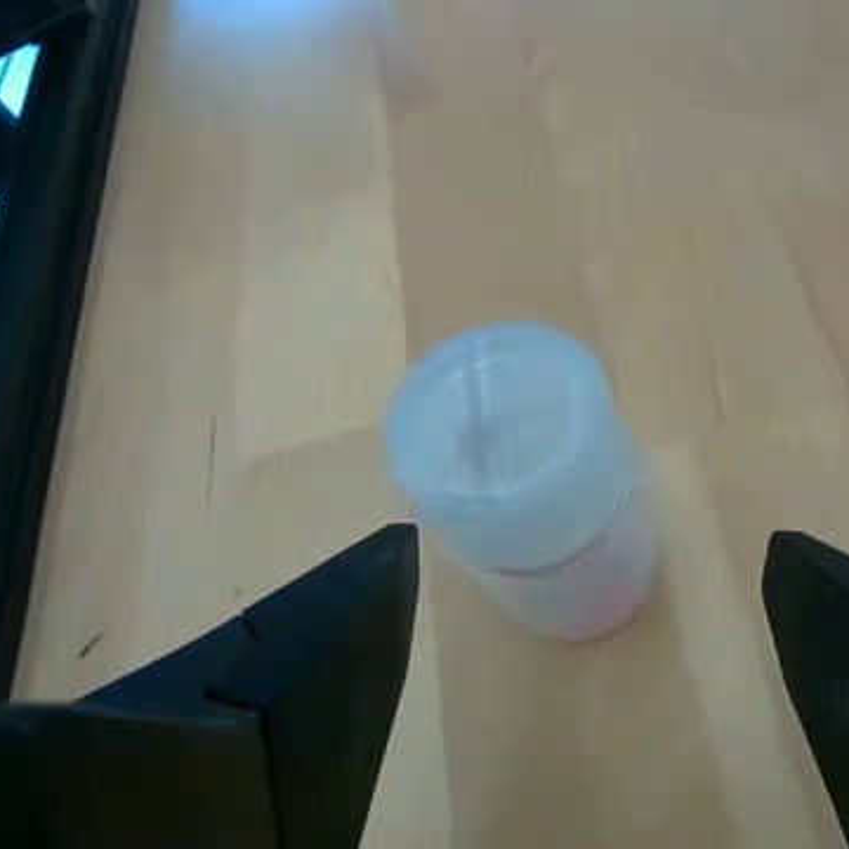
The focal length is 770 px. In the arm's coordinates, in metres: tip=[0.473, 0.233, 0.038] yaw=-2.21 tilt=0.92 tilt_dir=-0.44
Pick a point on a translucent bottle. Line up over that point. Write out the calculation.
Translucent bottle: pixel (510, 444)
Spot straight below the gripper: (596, 564)
Offset right in the picture: about -0.007 m
Offset up in the picture: about 0.011 m
Picture right, in the arm's axes = (cos(yaw), sin(yaw)) = (cos(-2.21), sin(-2.21)) = (-0.597, -0.803)
Picture up, in the arm's axes = (-sin(yaw), cos(yaw)) = (0.803, -0.597)
Move = offset right * picture right + offset up * picture up = -0.007 * (-0.597, -0.803) + 0.011 * (0.803, -0.597) = (0.013, -0.001) m
Target = tip + move = (0.473, 0.233) + (0.013, -0.001) = (0.486, 0.232) m
Length of the move = sqrt(0.013^2 + (-0.001)^2) = 0.013 m
Lined up already (within 0.02 m)? 0.013 < 0.02, so yes
